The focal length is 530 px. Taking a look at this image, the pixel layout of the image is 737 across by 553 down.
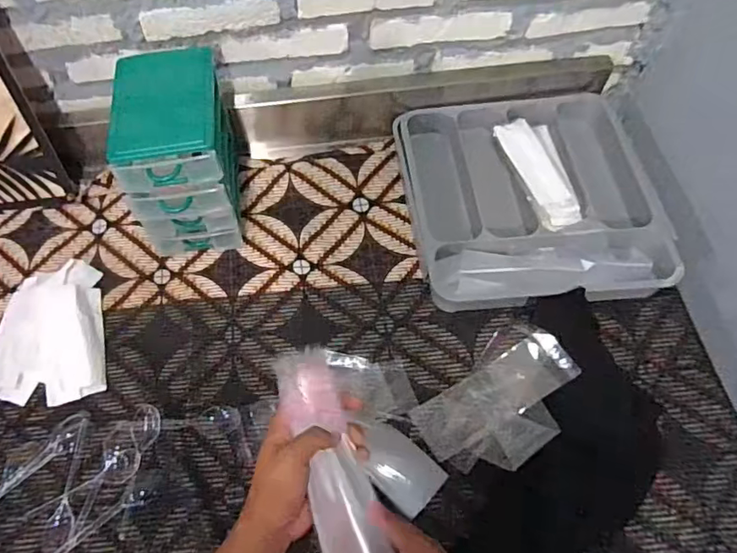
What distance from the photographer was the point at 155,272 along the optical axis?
0.754 m

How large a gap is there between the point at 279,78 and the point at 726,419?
2.484ft

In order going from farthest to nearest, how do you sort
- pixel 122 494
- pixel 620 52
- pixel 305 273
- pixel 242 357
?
pixel 620 52, pixel 305 273, pixel 242 357, pixel 122 494

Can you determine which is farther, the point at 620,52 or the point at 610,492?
the point at 620,52

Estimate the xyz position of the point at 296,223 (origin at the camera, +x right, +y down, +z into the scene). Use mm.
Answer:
(-115, -81, 812)

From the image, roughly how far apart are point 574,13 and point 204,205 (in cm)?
59.3

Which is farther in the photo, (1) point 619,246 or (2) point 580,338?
(1) point 619,246

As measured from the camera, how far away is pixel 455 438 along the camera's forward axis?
2.144ft

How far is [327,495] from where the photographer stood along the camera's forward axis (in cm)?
47.9

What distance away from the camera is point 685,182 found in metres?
0.835

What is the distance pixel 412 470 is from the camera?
632 millimetres

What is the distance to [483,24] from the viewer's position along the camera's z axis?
0.803 m

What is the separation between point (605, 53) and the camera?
86.8 centimetres

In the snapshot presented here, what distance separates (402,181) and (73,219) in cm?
53.2

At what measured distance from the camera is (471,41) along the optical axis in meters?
0.824

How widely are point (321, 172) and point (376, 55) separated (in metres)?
0.191

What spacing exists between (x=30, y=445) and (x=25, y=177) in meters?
0.410

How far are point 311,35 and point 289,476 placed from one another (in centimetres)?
60.6

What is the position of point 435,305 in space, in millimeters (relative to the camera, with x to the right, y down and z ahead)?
(89, 41, 757)

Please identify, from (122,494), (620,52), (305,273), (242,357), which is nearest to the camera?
(122,494)

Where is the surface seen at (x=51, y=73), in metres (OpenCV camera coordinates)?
(-0.466, -0.299, 0.725)

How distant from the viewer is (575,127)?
2.855 feet
